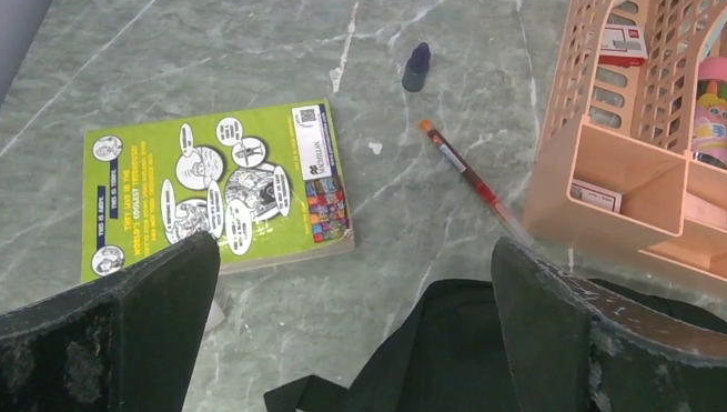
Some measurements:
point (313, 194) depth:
38 centimetres
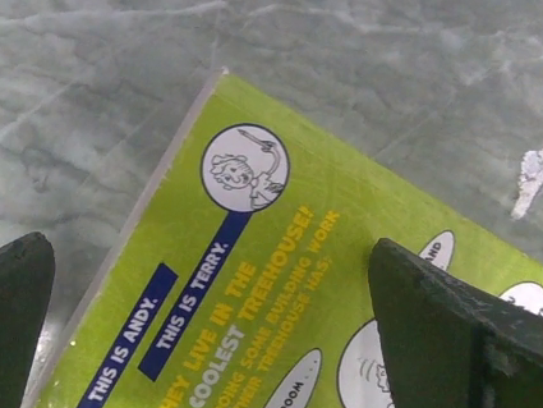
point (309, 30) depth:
16 centimetres
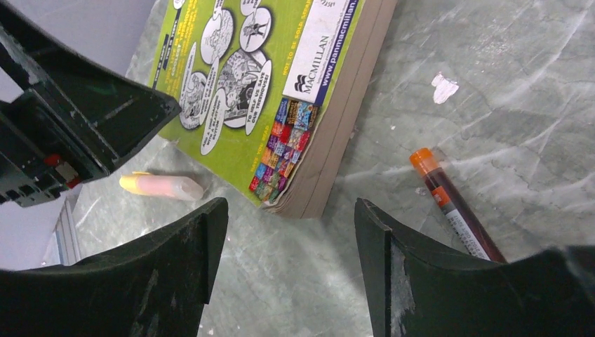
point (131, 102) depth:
18 centimetres
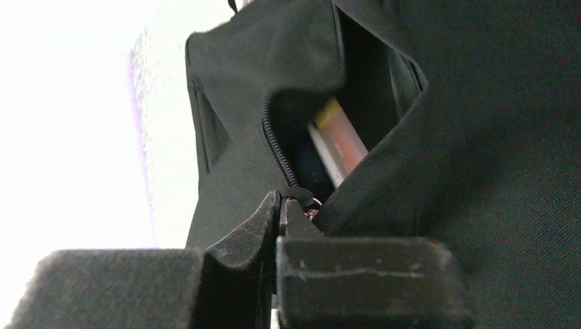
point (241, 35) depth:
28 centimetres
